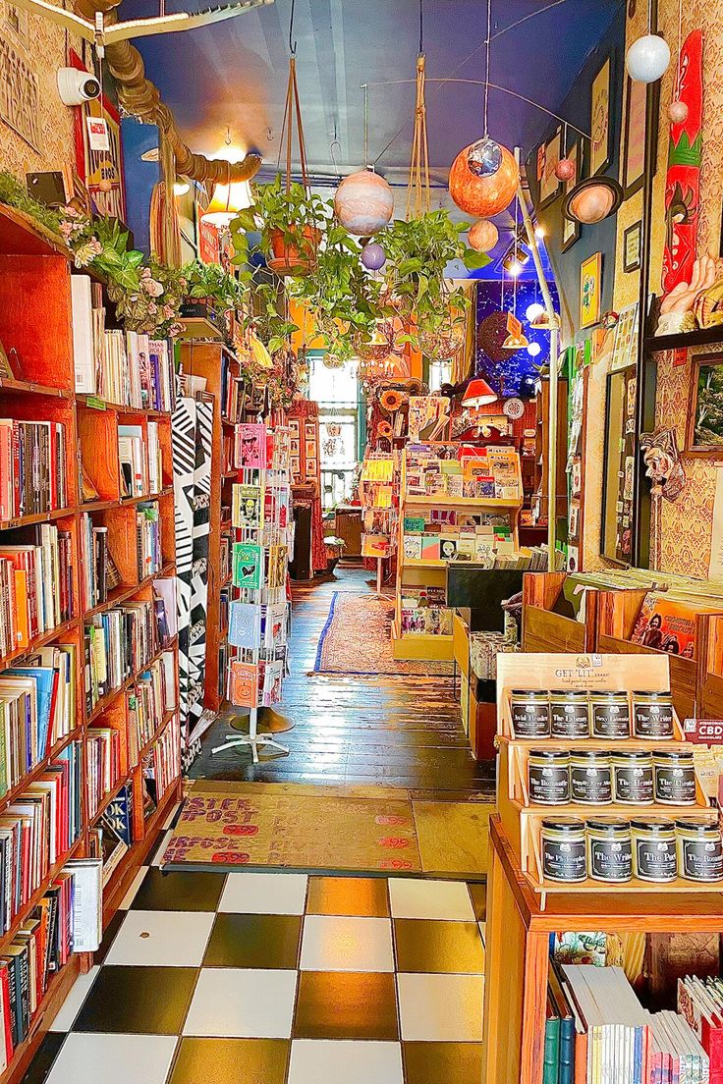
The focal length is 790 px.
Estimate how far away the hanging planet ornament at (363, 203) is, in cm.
306.8
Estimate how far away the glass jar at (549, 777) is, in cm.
167.3
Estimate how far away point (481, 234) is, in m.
4.203
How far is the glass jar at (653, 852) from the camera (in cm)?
162.7
